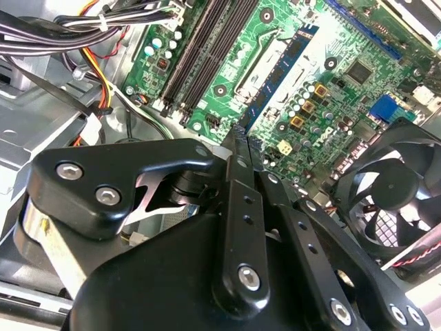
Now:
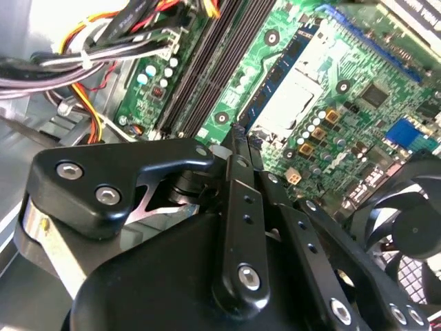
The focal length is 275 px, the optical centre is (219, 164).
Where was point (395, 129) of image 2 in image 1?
[378, 105]
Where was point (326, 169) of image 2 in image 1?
[315, 143]
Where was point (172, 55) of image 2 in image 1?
[177, 28]
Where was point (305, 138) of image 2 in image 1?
[296, 111]
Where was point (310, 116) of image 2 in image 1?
[301, 91]
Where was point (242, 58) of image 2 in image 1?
[240, 34]
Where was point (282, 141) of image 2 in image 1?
[275, 114]
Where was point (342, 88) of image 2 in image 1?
[329, 65]
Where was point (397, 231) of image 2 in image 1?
[375, 190]
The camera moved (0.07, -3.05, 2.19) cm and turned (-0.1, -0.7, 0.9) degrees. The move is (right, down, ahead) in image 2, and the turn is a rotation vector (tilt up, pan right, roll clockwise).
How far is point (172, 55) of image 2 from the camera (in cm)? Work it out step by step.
In image 1: (177, 28)
Lens distortion: small
Corrected for the turn = (177, 28) rotated by (0.1, 0.7, -0.9) degrees = (178, 28)
Shift in y = 28 - 55 = -27 px
Pixels from centre = 28 - 164 = -136 px
Depth = (focal length * move down - pixels from centre * move ahead) / shift = (275 * (-3.05) - (-136) * 2.19) / (-27) = (-838.75 - (-297.84)) / (-27) = -540.91 / (-27) = 20.0 cm
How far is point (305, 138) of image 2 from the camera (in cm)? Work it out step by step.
In image 1: (296, 111)
Lens distortion: small
Corrected for the turn = (296, 111) rotated by (0.1, 0.7, -0.9) degrees = (299, 109)
Shift in y = 109 - 138 = -29 px
Pixels from centre = 109 - 164 = -55 px
Depth = (focal length * move down - pixels from centre * move ahead) / shift = (275 * (-3.05) - (-55) * 2.19) / (-29) = (-838.75 - (-120.45)) / (-29) = -718.3 / (-29) = 24.8 cm
